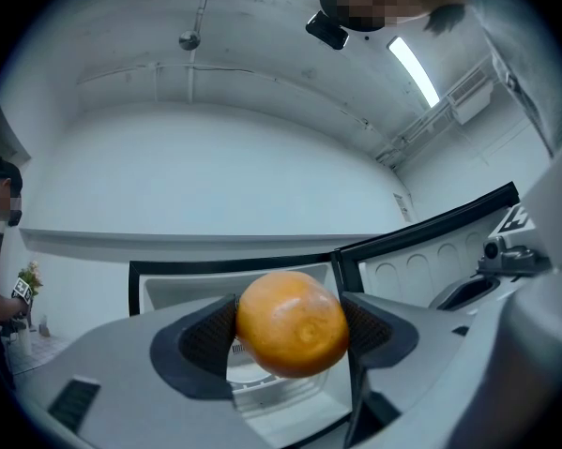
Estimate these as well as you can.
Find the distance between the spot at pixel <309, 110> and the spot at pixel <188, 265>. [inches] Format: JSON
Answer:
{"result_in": 83.7}
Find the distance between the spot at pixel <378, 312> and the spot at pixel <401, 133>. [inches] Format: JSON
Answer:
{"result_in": 122.6}
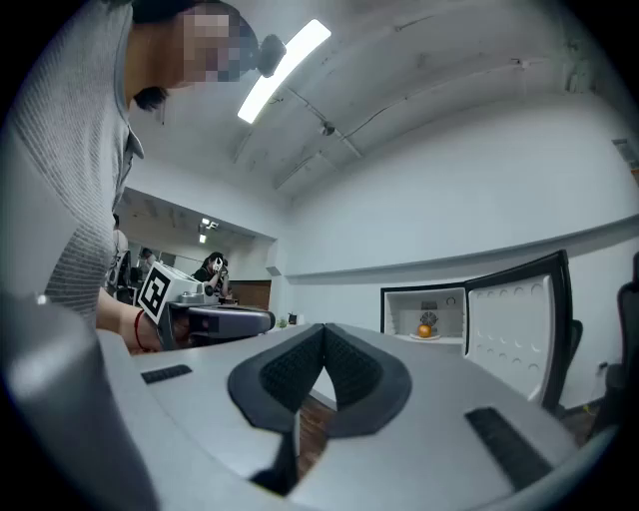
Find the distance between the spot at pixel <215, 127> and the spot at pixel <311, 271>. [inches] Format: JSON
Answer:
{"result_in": 102.8}
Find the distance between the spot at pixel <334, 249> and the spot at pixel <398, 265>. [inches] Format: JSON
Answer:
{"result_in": 30.9}
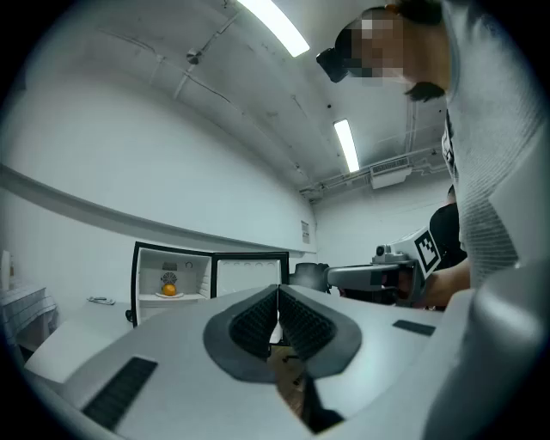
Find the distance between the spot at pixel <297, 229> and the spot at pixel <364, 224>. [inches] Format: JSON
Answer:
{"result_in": 67.2}
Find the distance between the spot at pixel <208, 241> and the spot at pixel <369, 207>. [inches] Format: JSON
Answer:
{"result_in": 136.0}
